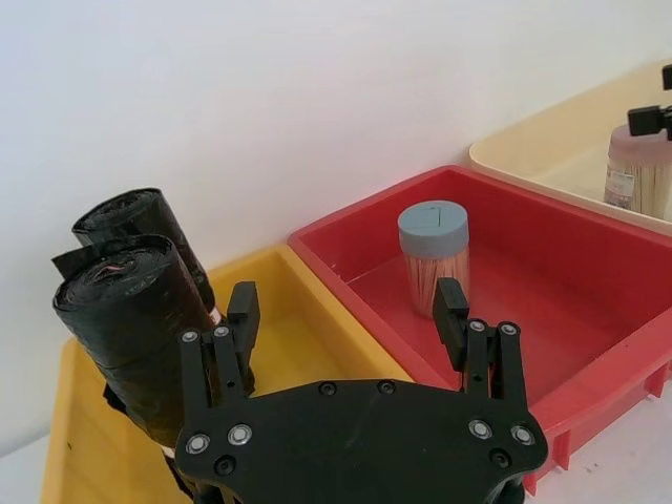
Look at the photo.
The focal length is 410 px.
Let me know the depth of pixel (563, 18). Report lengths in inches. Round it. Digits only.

16

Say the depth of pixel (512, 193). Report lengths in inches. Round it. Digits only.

13

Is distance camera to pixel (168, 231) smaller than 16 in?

yes

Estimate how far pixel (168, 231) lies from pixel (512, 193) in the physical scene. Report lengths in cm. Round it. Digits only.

27

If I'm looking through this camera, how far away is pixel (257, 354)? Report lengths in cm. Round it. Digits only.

34

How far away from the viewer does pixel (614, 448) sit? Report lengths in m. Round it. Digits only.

0.22

